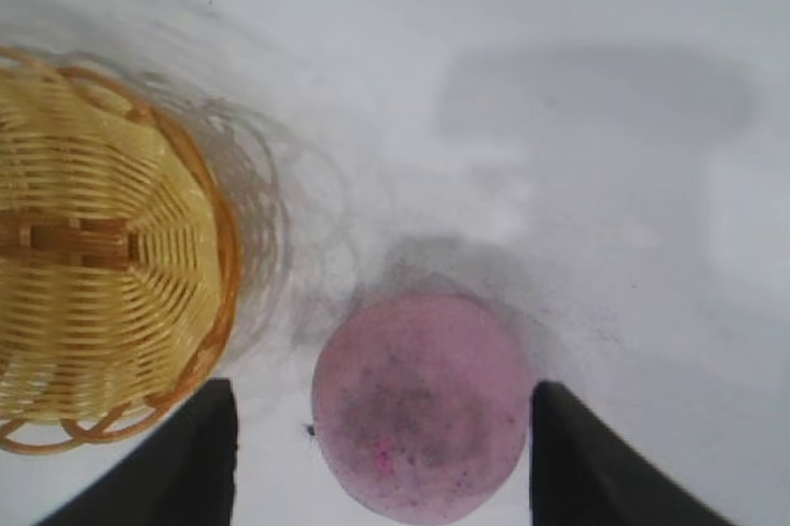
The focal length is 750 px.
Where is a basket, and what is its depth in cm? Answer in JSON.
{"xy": [75, 239], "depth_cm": 25.0}
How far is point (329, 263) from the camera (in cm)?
24.3
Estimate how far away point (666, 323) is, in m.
0.22
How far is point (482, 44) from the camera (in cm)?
22.7
